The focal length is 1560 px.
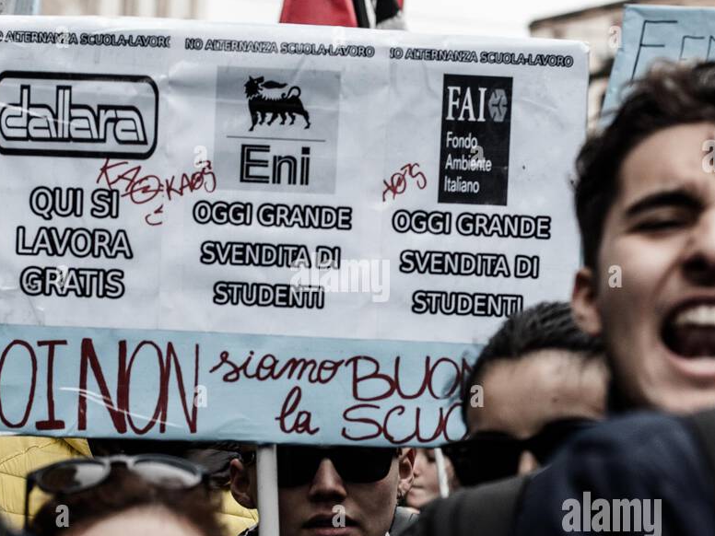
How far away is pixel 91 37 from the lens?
3762mm

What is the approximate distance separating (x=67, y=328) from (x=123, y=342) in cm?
13

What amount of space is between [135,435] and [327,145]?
827 millimetres

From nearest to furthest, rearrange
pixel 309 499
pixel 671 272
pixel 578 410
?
pixel 671 272, pixel 578 410, pixel 309 499

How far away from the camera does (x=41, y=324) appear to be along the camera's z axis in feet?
12.1

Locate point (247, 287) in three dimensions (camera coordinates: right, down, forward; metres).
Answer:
(-0.26, 0.05, 3.72)

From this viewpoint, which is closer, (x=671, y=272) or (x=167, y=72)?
(x=671, y=272)

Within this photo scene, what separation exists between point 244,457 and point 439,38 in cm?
116

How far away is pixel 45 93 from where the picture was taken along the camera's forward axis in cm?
374

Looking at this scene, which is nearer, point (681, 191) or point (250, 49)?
point (681, 191)

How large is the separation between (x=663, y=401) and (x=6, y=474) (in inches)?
103

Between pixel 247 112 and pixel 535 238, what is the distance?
76 cm

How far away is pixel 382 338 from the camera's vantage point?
3.71 meters

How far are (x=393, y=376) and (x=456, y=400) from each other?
0.54ft

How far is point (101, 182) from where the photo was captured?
3.73 m

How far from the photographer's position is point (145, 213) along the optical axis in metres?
3.74

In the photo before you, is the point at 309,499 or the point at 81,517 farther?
the point at 309,499

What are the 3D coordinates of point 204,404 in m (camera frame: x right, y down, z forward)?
(-0.36, 0.32, 3.65)

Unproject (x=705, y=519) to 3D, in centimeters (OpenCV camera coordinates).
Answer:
(31, 23, 140)

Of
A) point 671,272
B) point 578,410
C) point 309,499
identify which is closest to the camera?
point 671,272

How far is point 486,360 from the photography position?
2897mm

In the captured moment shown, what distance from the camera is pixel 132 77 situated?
376cm

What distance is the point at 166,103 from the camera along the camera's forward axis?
376cm
